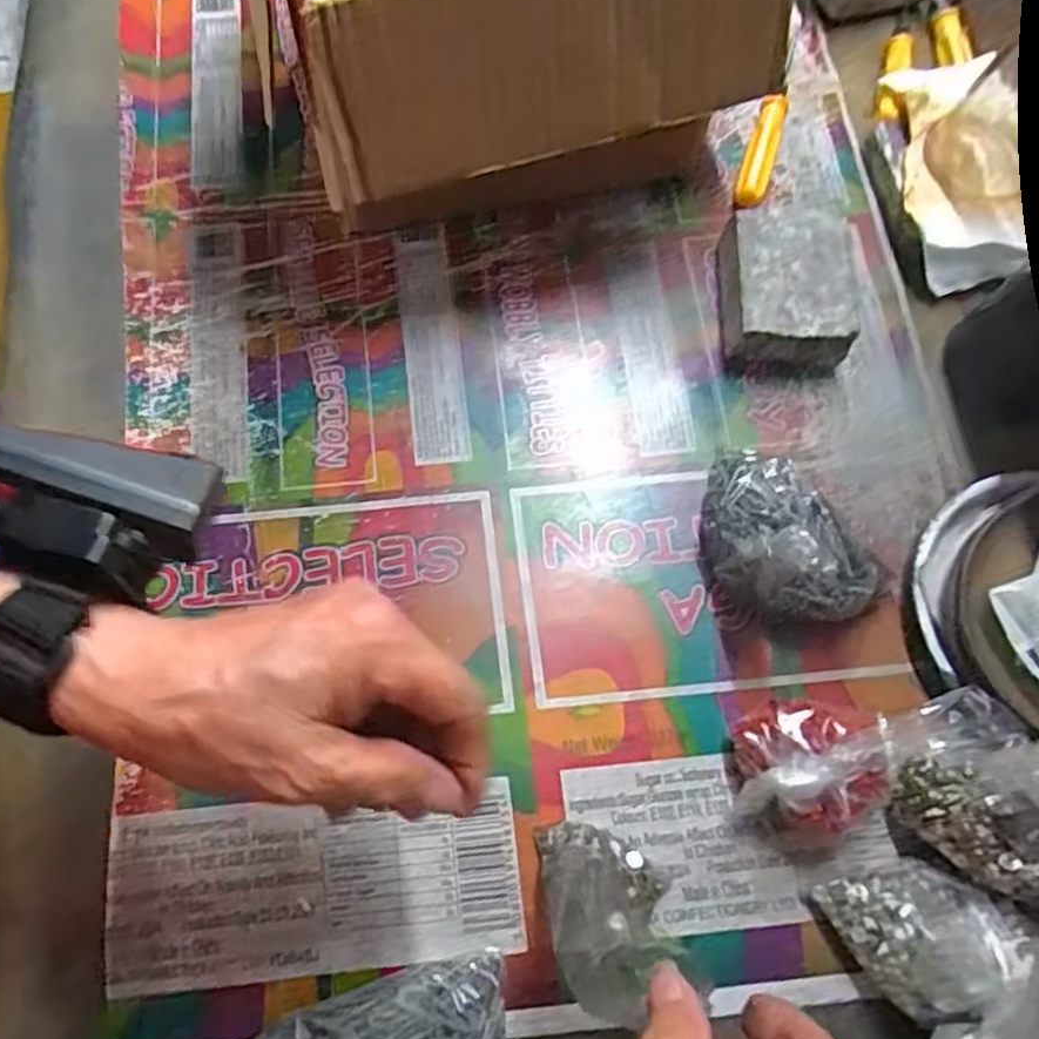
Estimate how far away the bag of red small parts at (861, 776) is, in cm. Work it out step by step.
Opposite edges: (735, 827), (982, 690)
Real size ≈ 11.6 cm
Apparent size = √((982 − 735)² + (827 − 690)²) = 282 px
Focal length ≈ 760 px
Distance = focal length × real size / apparent size = 760 × 11.6 / 282 = 31.3 cm
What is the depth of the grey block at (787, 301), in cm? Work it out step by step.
Opposite edges: (787, 205), (787, 377)
Real size ≈ 8.9 cm
Apparent size = 377 − 205 = 172 px
Distance = focal length × real size / apparent size = 760 × 8.9 / 172 = 39.3 cm
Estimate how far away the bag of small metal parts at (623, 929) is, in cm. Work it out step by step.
Opposite edges: (556, 823), (640, 1029)
Real size ≈ 9.3 cm
Apparent size = √((640 − 556)² + (1029 − 823)²) = 222 px
Distance = focal length × real size / apparent size = 760 × 9.3 / 222 = 31.8 cm
